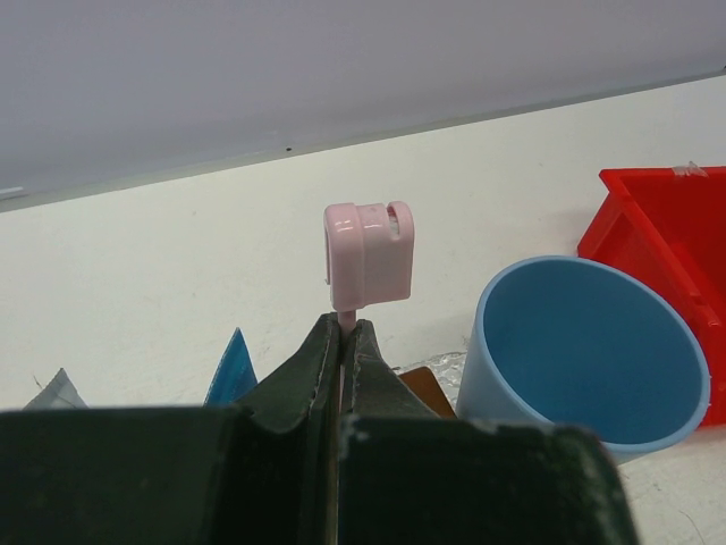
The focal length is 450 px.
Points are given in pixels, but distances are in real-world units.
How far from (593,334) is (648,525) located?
0.424ft

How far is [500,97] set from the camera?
1.823 feet

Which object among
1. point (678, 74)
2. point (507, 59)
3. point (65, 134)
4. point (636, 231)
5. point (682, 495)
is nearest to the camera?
point (682, 495)

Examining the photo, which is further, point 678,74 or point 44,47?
point 678,74

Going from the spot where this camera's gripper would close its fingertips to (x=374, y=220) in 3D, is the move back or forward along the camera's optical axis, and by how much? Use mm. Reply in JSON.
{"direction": "back", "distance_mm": 42}

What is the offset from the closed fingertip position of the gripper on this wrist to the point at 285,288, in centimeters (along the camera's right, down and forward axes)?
(-5.4, -0.8, 19.9)

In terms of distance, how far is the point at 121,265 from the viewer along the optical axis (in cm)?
35.7

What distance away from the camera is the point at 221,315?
1.085ft

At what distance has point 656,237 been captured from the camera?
0.938 feet

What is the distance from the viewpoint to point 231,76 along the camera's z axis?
42.0cm

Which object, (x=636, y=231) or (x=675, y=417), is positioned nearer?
(x=675, y=417)

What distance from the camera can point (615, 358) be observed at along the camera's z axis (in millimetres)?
209

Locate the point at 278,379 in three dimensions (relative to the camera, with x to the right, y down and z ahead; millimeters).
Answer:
(-17, 21, 92)

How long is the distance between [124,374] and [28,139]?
256 mm

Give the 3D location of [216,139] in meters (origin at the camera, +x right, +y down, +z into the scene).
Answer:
(-0.150, -0.144, 0.462)

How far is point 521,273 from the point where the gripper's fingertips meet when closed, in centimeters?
9.2

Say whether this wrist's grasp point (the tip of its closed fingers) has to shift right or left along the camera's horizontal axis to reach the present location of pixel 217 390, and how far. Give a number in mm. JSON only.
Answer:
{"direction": "left", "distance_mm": 33}

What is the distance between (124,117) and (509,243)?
0.372 m

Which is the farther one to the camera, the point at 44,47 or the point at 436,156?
the point at 436,156

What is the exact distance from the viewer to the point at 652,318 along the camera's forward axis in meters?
0.189

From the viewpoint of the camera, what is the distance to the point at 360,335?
123 mm

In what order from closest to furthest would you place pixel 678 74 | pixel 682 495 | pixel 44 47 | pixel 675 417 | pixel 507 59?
1. pixel 675 417
2. pixel 682 495
3. pixel 44 47
4. pixel 507 59
5. pixel 678 74

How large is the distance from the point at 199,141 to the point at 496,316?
0.375 metres

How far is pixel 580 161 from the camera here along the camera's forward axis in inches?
18.55

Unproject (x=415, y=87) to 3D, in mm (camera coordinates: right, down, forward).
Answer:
(62, -214, 503)

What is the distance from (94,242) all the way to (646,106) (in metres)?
0.635

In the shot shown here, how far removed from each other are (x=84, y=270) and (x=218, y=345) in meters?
0.136
